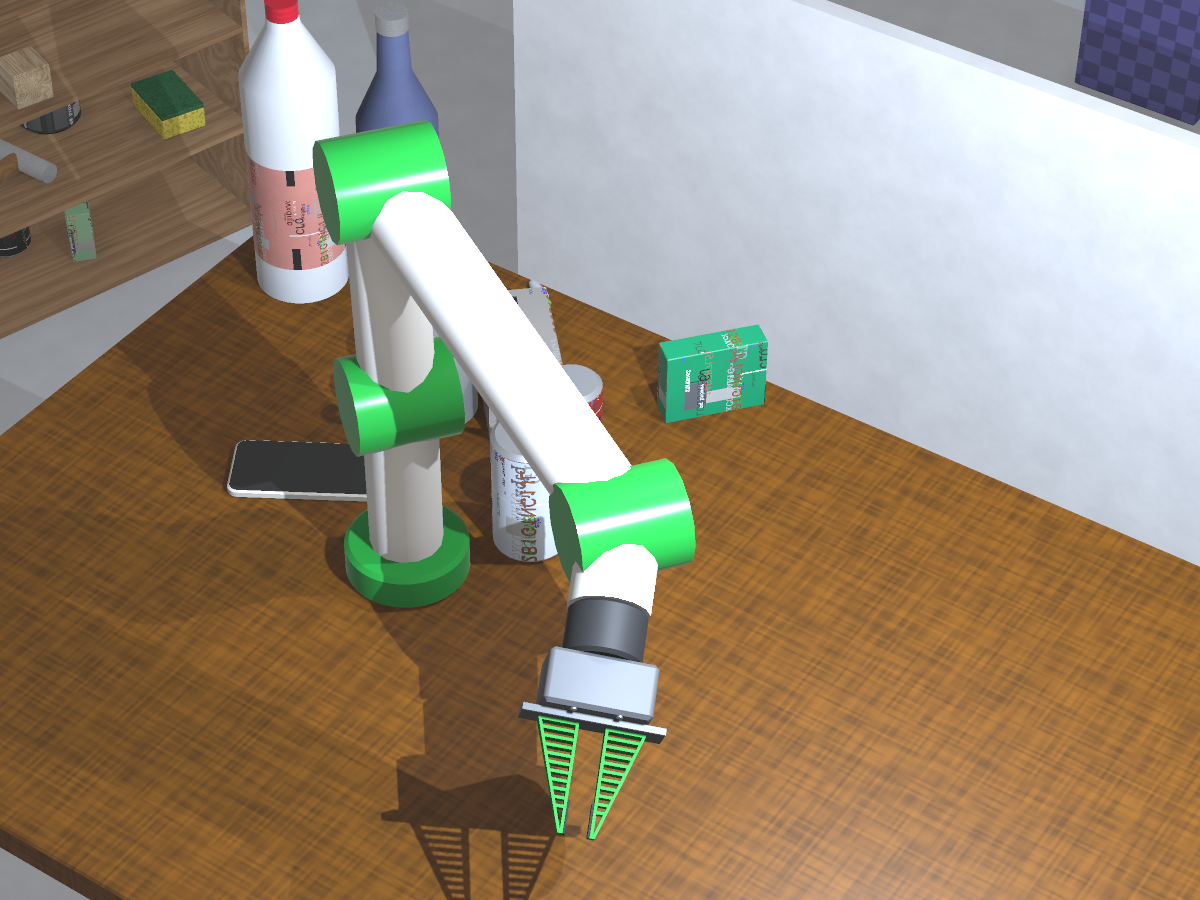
**How much distance separates the camera from point (78, 740)?**
2.33 m

**What's the depth to the phone at (297, 471)?**
2.56 m

**Depth estimate for the box at (712, 373), please.**
2.60 m

**How far away does point (234, 206) sit from the point where this was shot?**
3.97 m

**Estimate the distance from the camera to the bottle at (283, 157).**
2.64 m

**Point (91, 312): less than 5.3 m from camera? Yes or no?**
yes

**Can you measure point (280, 446) to the bottle at (283, 157)?**
0.27 m

